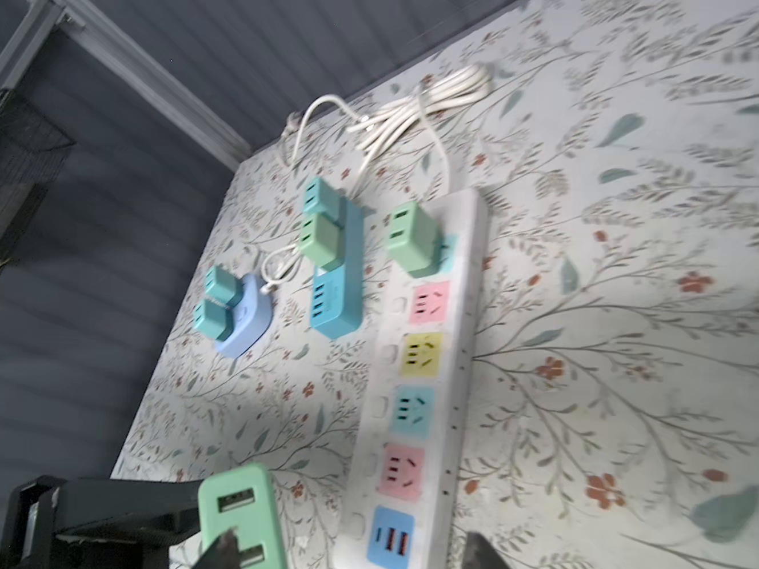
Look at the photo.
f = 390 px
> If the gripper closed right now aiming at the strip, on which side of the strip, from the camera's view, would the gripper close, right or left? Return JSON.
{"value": "left"}
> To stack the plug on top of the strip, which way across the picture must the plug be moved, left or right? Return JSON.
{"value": "right"}
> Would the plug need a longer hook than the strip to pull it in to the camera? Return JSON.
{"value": "no"}
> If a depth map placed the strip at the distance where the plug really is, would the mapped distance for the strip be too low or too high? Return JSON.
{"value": "too low"}
